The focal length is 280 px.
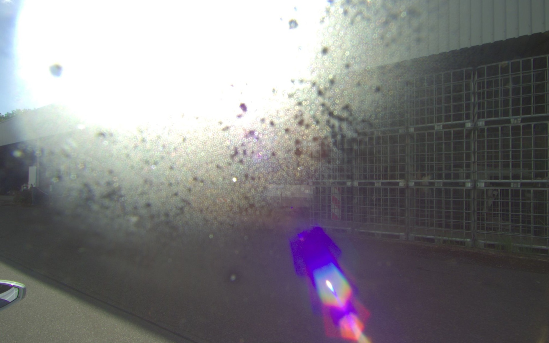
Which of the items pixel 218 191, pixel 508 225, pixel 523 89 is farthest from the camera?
pixel 218 191

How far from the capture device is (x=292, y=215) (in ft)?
34.6

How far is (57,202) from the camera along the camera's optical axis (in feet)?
51.7

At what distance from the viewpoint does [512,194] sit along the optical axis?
6.37m

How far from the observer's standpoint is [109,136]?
24152 millimetres

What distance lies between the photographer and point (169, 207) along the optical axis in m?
12.8

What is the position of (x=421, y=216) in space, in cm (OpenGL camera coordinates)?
(360, -94, -690)

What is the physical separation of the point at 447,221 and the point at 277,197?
531 centimetres

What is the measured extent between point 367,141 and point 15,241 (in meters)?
9.01

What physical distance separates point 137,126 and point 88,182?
20.7ft

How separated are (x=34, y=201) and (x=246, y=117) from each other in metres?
13.4

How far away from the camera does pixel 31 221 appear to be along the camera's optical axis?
9.59 m

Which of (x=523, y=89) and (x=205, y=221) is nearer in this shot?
(x=523, y=89)

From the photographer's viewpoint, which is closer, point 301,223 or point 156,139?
point 301,223

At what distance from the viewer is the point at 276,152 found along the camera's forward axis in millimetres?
25068

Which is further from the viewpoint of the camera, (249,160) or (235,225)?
(249,160)

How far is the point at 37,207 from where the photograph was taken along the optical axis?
14097 mm

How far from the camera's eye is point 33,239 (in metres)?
6.87

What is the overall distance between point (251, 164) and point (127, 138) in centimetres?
1590

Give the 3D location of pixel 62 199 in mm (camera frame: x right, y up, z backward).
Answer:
(-11510, -1199, -15235)

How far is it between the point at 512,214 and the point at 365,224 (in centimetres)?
306

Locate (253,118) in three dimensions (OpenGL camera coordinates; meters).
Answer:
(-1.28, 3.39, -17.08)

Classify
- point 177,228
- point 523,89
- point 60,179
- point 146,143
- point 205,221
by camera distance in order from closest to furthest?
point 523,89 → point 177,228 → point 205,221 → point 60,179 → point 146,143
